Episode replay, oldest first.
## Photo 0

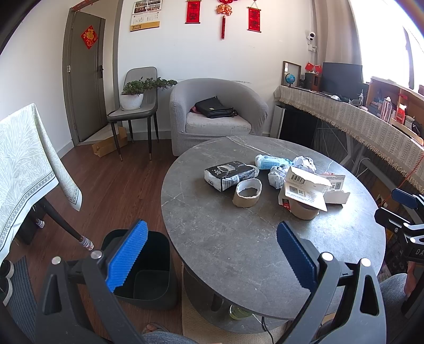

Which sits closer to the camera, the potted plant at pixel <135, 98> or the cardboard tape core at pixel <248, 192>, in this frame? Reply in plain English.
The cardboard tape core is in front.

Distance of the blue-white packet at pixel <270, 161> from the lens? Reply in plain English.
Roughly 294 mm from the viewpoint.

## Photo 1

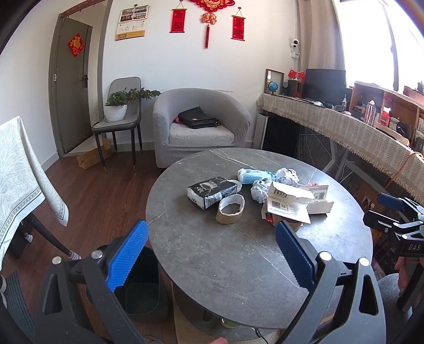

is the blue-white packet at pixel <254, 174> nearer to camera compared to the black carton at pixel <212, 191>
No.

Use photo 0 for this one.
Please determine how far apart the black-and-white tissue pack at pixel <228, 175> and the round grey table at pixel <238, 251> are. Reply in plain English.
Approximately 119 mm.

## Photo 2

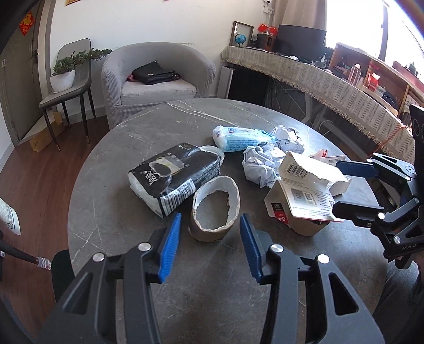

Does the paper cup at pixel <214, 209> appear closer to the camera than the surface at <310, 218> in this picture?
No.

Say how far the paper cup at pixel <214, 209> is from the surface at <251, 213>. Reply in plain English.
The distance is about 34 mm.

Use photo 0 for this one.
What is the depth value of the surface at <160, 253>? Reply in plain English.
516 mm.

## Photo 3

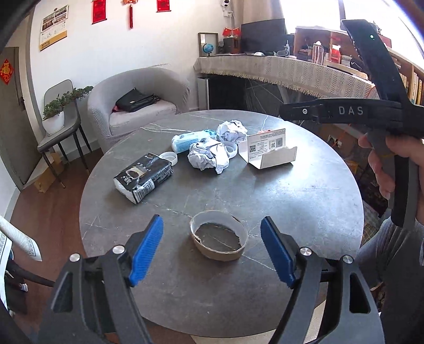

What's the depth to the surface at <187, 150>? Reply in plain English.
Estimated at 255 mm.

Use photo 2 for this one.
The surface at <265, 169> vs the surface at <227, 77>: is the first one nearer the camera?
Yes.

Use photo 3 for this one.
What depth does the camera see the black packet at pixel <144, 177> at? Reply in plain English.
About 192 mm.

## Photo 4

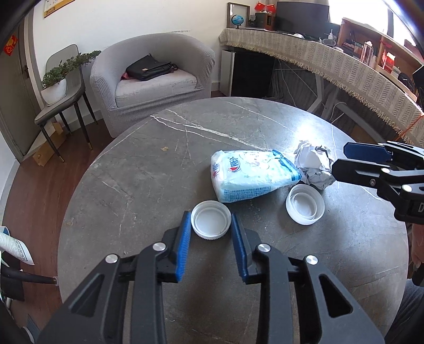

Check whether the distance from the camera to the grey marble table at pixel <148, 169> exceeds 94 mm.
Yes.

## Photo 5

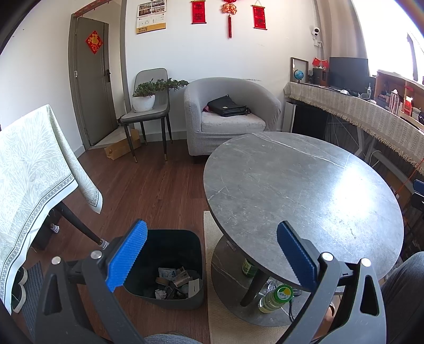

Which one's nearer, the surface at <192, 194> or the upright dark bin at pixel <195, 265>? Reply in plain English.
Closer: the upright dark bin at pixel <195, 265>

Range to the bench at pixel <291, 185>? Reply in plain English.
259 mm from the camera.

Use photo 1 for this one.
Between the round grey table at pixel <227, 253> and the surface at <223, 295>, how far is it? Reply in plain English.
It comes to 58 mm.

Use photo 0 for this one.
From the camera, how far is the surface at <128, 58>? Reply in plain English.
It's 1196 mm away.

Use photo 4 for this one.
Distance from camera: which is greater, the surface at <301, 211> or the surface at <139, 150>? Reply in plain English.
That's the surface at <139, 150>.

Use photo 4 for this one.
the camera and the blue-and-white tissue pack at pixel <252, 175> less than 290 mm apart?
Yes.

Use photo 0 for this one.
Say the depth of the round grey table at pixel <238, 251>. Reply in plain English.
173 mm from the camera.

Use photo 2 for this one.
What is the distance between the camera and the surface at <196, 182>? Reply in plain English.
Somewhere near 127 mm.

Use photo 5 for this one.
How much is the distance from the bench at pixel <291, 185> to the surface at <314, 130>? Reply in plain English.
The distance is about 1632 mm.

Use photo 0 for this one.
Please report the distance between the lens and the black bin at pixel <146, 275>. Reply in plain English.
557 mm or so.

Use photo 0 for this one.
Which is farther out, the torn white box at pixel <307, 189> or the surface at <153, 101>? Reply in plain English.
The surface at <153, 101>.

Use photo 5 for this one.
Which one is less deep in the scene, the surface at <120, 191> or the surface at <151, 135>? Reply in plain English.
The surface at <120, 191>, I think.

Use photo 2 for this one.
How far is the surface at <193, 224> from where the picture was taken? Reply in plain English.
112 mm or so.

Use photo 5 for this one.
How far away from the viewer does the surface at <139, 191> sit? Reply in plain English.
1060 mm.

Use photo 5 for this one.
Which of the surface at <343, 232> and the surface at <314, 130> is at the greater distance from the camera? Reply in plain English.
I think the surface at <314, 130>.

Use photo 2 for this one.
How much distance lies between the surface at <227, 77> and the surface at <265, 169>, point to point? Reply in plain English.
I get 1484 mm.

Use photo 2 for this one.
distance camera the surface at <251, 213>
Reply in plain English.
I'd estimate 145 mm.

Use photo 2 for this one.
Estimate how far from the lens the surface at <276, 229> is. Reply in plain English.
Its depth is about 135 mm.

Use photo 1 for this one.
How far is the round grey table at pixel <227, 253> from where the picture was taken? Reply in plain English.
Its depth is about 191 mm.

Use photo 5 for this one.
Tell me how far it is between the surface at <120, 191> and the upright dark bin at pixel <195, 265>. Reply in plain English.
I'd say 804 mm.

